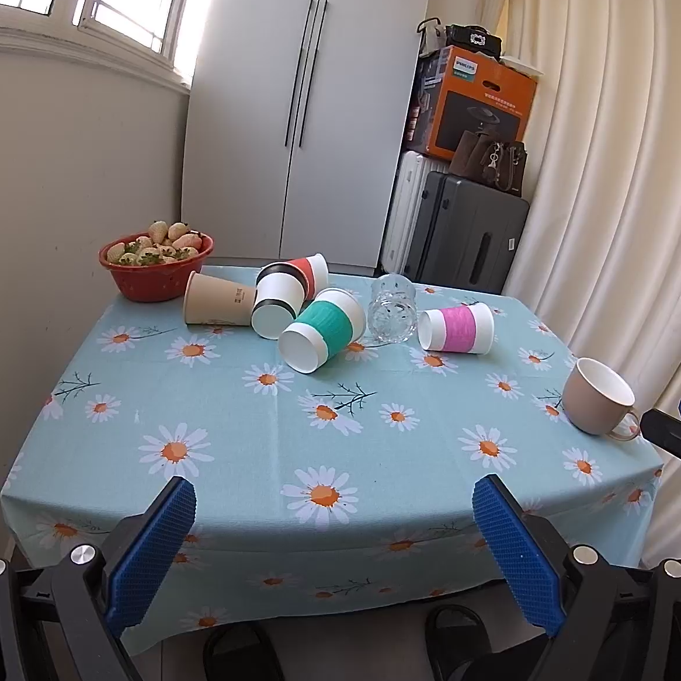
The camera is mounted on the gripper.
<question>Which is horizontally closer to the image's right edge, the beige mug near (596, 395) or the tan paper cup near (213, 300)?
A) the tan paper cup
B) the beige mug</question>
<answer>B) the beige mug</answer>
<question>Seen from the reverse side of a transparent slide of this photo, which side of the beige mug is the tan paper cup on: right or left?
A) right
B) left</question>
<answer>A) right</answer>
